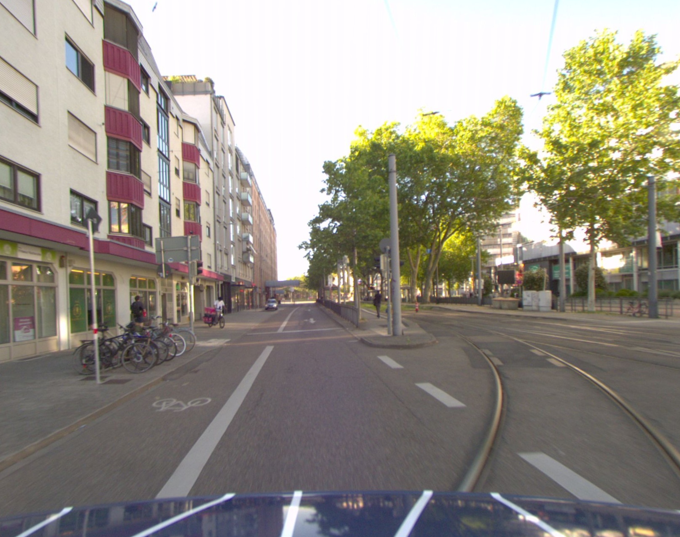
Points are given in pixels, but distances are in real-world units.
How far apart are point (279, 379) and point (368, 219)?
530 inches

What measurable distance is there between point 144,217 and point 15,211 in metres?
9.06

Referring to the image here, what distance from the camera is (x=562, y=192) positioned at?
21091 mm

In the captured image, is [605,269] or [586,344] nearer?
[586,344]

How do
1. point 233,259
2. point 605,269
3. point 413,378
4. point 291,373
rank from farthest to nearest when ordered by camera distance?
1. point 605,269
2. point 233,259
3. point 291,373
4. point 413,378

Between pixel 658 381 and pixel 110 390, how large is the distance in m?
10.8

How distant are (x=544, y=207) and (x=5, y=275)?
24.6m

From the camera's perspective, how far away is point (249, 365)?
9813mm

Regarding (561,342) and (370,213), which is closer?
(561,342)

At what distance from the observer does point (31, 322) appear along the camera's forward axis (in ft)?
35.2

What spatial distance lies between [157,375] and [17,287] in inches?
227

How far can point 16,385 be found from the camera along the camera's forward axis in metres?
7.18

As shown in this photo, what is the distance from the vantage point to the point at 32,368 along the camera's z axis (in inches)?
360

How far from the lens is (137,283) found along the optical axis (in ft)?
59.1

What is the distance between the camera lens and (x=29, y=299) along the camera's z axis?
11.5 meters

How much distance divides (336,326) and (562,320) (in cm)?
1394

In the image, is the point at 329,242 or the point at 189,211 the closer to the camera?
the point at 329,242

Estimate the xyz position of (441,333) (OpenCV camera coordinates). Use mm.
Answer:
(4600, 3107, 18536)

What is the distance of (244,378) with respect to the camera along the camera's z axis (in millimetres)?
8274

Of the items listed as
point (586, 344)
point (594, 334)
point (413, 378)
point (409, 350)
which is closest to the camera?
point (413, 378)

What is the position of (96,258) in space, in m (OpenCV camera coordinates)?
(-9.13, -0.39, 13.42)

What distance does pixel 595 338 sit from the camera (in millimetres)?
15958

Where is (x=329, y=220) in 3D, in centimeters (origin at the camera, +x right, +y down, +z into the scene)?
(-73, -244, 2036)
